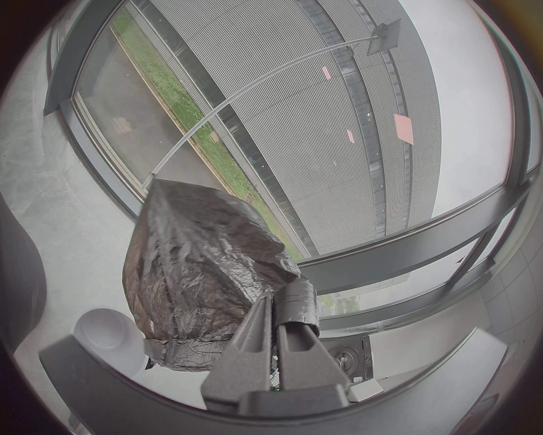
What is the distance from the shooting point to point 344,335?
1565 millimetres

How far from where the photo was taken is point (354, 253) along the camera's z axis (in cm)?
62.9

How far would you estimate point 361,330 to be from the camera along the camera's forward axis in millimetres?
1510

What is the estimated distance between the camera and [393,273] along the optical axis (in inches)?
19.60

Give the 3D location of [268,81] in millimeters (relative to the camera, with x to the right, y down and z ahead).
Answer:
(-13, -631, 531)

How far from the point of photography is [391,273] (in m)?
0.49

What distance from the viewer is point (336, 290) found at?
584 millimetres

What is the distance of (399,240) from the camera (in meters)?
0.55

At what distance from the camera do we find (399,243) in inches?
21.16

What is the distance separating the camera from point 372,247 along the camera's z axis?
60.3cm

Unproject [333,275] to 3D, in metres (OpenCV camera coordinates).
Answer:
(0.282, 0.259, 0.615)

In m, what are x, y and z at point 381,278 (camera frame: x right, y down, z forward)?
(0.474, 0.259, 0.518)
